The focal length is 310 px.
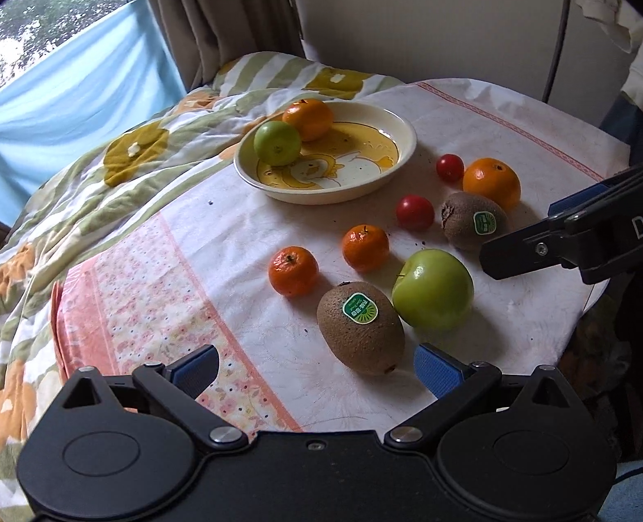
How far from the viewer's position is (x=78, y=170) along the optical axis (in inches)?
31.38

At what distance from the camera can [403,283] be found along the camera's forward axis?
18.7 centimetres

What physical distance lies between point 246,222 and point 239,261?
0.049m

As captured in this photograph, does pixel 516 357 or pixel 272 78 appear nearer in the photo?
pixel 516 357

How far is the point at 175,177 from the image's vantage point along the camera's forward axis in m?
0.707

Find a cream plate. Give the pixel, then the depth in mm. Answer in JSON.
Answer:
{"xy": [403, 129], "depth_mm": 318}

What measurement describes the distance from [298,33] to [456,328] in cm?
154.7

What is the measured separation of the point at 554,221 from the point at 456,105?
1.384 ft

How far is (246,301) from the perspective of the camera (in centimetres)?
24.1

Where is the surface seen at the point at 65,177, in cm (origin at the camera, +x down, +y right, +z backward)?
(-32.5, -93.5, -79.5)

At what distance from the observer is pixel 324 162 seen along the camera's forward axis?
0.332 metres

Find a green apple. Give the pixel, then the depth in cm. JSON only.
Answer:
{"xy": [432, 288], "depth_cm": 17.4}

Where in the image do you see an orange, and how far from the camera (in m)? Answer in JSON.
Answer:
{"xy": [307, 119], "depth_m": 0.332}

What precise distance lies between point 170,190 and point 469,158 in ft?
2.071

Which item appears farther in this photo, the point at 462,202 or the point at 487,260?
the point at 462,202

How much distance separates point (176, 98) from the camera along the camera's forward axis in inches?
48.65

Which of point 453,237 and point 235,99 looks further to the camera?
point 235,99

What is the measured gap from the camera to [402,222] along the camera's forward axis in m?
0.255

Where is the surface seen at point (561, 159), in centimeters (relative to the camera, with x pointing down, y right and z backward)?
(-14.6, 33.0, -30.7)

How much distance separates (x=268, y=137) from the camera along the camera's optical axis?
0.999 feet
